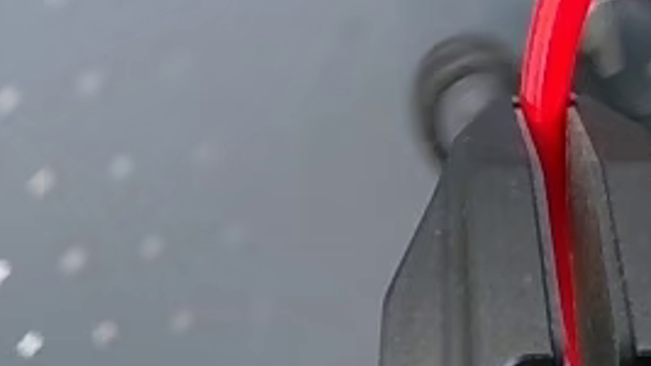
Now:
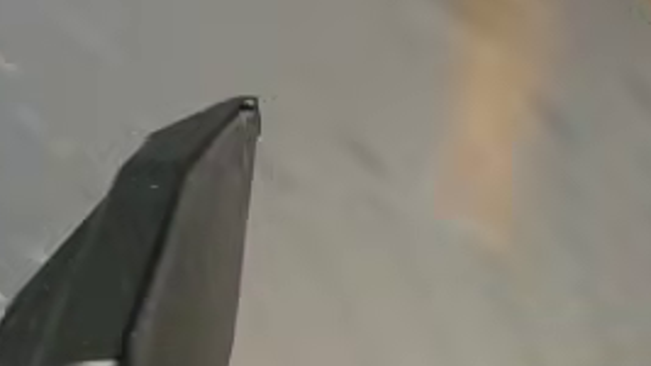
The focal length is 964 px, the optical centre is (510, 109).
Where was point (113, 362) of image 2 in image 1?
on the gripper
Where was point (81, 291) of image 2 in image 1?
on the gripper
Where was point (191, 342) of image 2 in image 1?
on the gripper
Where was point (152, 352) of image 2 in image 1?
on the gripper
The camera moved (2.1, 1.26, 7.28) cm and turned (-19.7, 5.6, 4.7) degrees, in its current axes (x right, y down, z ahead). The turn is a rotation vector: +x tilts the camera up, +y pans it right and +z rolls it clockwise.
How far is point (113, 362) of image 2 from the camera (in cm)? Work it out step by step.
Match in image 1: it moves with the camera, so can't triangulate
Estimated depth ≈ 7.7 cm
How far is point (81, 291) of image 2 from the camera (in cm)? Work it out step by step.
Match in image 1: it moves with the camera, so can't triangulate
Estimated depth ≈ 8.4 cm
